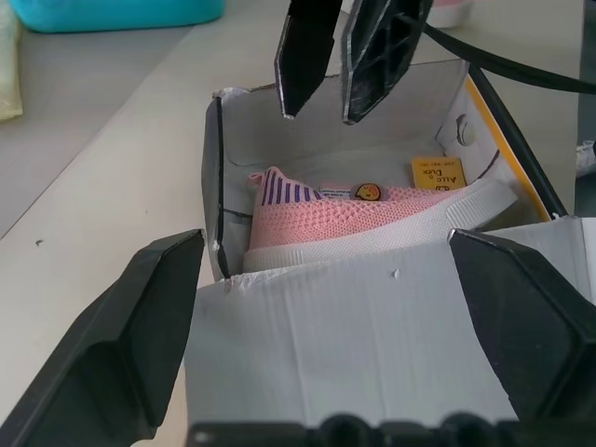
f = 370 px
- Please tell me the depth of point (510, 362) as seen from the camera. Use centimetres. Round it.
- Roughly 8 centimetres
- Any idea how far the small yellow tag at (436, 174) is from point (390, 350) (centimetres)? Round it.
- Roughly 15 centimetres
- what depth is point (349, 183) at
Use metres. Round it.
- Roughly 0.25 metres
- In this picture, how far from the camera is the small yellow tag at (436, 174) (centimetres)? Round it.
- Roughly 24 centimetres
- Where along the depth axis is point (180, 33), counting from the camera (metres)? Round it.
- Roughly 0.35 metres
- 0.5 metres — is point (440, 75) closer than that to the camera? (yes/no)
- Yes
